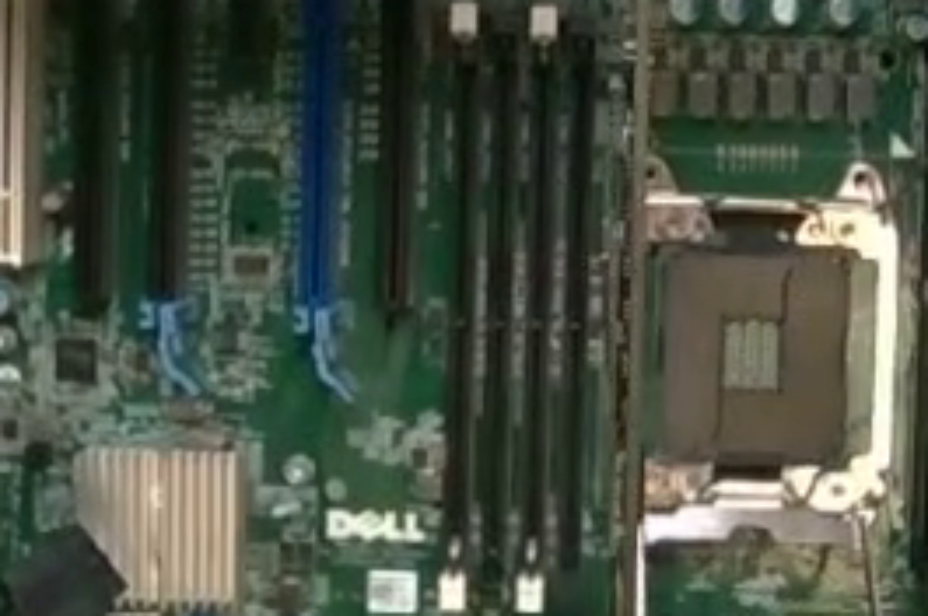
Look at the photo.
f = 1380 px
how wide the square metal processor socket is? 5.0 cm
